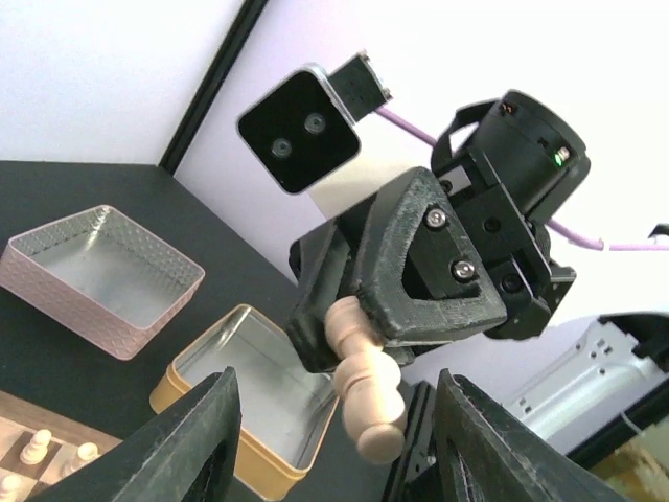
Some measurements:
Prompt: Tell me the width of the tiny cream wooden pawn at pixel [368, 377] in the real world. Report lengths in m.
Response: Close to 0.014 m.

Prompt: Now determine: the tiny cream wooden pawn at pixel [368, 377] or the board at pixel [22, 418], which is farther from the camera?
Response: I think the board.

